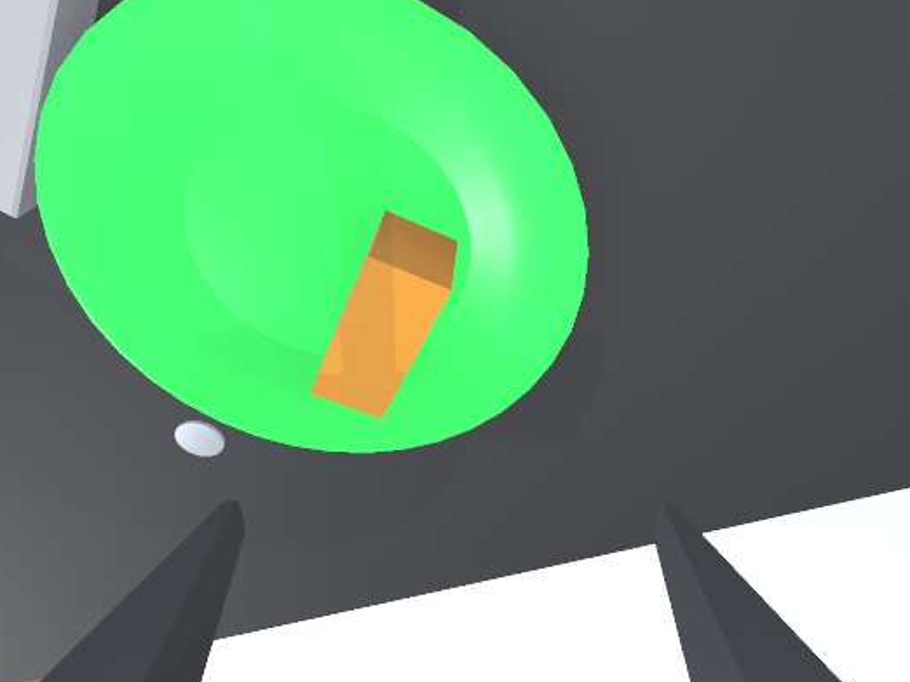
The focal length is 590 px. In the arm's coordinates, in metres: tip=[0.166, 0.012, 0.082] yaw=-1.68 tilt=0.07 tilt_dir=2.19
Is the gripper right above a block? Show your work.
Block: at (387, 314)
Where the gripper would land: (472, 242)
Error right in the image ≈ -0.028 m
Error up in the image ≈ -0.010 m
Image right, in the arm's axes = (cos(yaw), sin(yaw)) = (cos(-1.68), sin(-1.68)) = (-0.109, -0.994)
Image up, in the arm's axes = (-sin(yaw), cos(yaw)) = (0.994, -0.109)
Move = error right × image right + error up × image up = -0.028 × (-0.109, -0.994) + (-0.010) × (0.994, -0.109) = (-0.007, 0.029) m
New position = tip + move = (0.166, 0.012) + (-0.007, 0.029) = (0.159, 0.041) m
Length of the move = √((-0.007)² + 0.029²) = 0.030 m
Lined up (within 0.02 m)? 0.030 ≥ 0.02, so no
